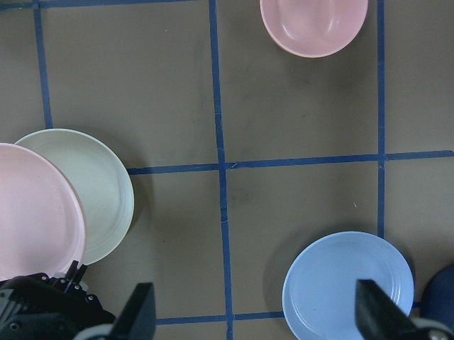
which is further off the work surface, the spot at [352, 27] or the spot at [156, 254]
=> spot at [352, 27]
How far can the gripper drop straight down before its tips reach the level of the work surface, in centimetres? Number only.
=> 33.4
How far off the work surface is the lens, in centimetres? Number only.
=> 48.5
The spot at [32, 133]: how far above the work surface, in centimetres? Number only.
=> 2.5
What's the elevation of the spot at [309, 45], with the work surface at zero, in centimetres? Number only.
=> 1.9
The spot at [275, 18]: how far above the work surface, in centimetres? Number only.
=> 1.8
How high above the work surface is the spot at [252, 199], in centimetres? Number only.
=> 0.0
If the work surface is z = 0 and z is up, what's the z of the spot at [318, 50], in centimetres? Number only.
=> 3.5
